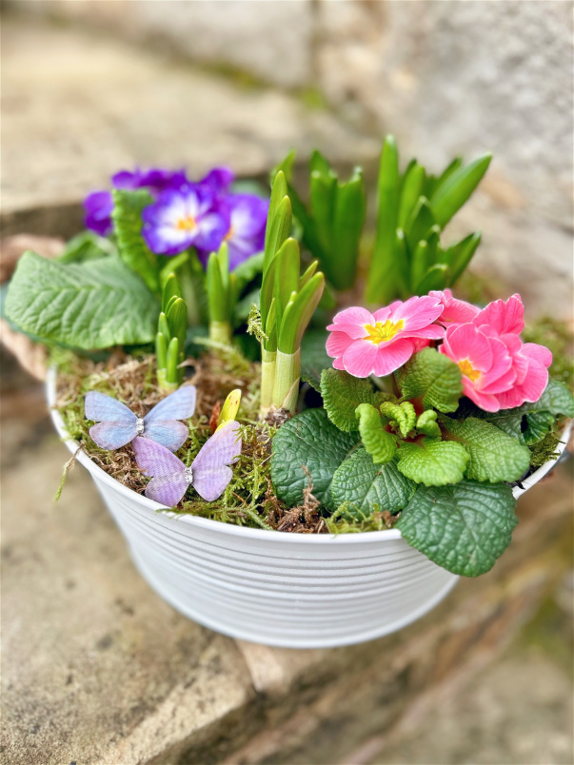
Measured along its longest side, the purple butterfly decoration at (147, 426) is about 41mm.
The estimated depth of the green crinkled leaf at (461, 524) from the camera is 332mm.
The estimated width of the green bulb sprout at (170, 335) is 12mm.
